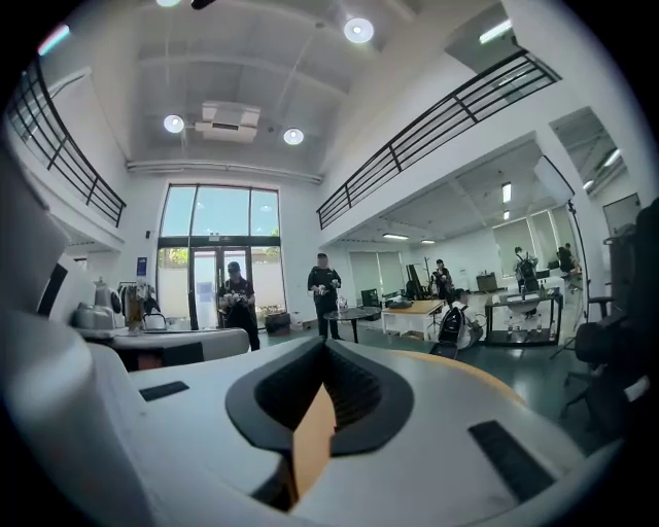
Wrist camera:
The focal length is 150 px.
[request] Could you tell me how far apart the surface at x=186, y=277 and the surface at x=296, y=237 really are (meters)?
[reply] 2.68
[request] How much distance separates the camera from the surface at x=314, y=327 (meters)?
[reply] 3.37
[request] what's the gap in depth from the surface at x=298, y=329 to the surface at x=320, y=251
Answer in meters.
[reply] 0.79
[request] depth of the surface at x=241, y=246
Answer in meters.
[reply] 3.34
[request] How far does the surface at x=344, y=324 lie from the point of view of this shot (meters)?
[reply] 3.48
[request] dist the surface at x=320, y=251 to the surface at x=314, y=327 (meters)?
[reply] 1.88
[request] Depth of the surface at x=186, y=277 from the viewer (meters)?
[reply] 2.65
